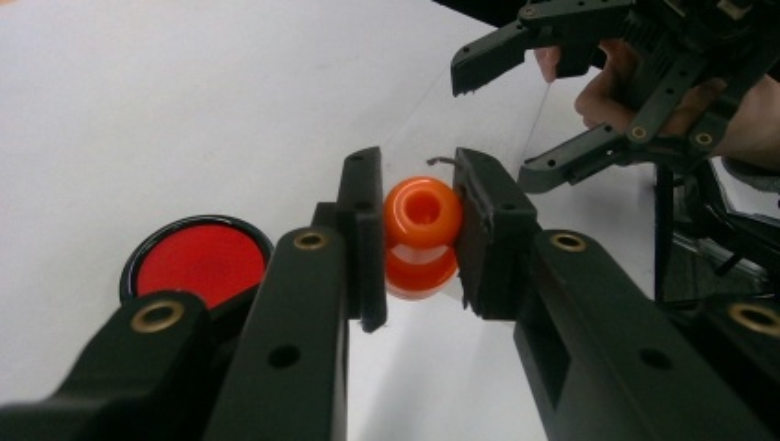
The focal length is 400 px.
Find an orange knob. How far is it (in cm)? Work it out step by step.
Position in the image: (424, 215)
Endpoints: (423, 177), (423, 296)
Span in the image = 296 - 177 = 119 px
Physical span ≈ 3.2 cm
Distance from the camera = focal length × physical span / span in the image = 400 × 3.2 / 119 = 10.8 cm
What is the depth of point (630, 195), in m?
0.307
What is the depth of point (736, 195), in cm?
74.2
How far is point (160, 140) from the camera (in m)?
0.244
